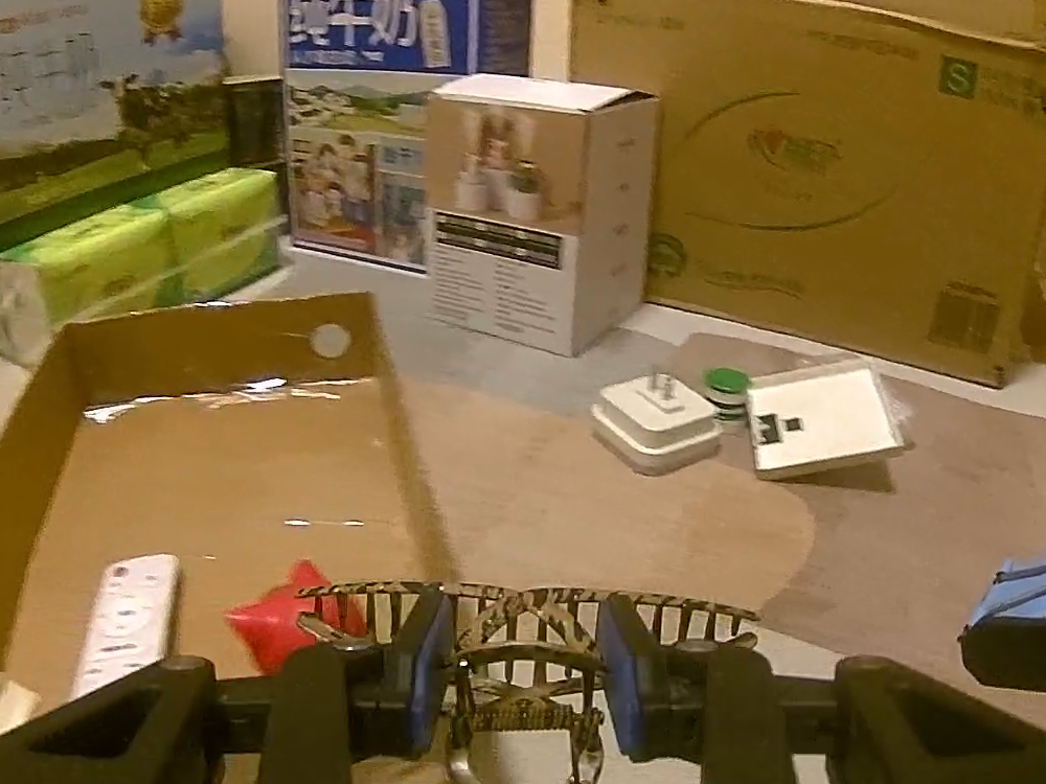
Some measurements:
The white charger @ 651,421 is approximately 0.07 m in width.
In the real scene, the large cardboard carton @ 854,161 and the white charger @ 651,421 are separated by 0.27 m, point to point.
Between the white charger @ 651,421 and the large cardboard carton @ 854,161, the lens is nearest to the white charger.
